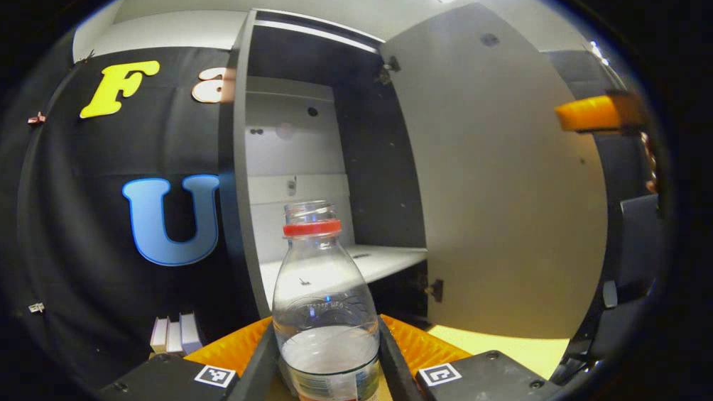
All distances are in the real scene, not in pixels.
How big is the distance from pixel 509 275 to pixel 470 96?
0.376m

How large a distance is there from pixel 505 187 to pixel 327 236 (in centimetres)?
36.2

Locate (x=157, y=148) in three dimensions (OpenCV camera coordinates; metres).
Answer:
(-0.613, -0.201, 0.492)

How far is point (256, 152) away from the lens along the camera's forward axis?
0.555 meters

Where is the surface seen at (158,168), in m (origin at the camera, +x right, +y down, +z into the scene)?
(-0.595, -0.123, 0.491)

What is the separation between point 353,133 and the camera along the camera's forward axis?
2.177 ft

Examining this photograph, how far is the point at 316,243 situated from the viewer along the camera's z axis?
0.103 meters

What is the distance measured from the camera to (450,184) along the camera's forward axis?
42.5 cm

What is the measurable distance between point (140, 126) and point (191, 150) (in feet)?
0.749

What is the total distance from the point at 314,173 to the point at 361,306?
584 mm

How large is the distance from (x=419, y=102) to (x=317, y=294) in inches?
19.37

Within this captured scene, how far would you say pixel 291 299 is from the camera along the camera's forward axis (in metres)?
0.091

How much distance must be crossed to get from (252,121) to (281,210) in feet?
0.986

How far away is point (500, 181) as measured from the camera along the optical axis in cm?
34.2

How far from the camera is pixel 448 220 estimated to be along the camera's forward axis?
0.436m

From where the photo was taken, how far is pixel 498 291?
342mm

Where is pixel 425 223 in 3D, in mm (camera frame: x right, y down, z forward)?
(153, 55, 481)

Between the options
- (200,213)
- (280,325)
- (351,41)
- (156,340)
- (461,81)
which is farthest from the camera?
(200,213)

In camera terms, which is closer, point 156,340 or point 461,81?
point 156,340

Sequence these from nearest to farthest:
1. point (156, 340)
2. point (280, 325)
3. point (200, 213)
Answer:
point (280, 325) → point (156, 340) → point (200, 213)

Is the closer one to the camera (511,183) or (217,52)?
(511,183)

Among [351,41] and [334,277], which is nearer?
[334,277]

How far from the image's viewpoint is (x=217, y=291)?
552 millimetres
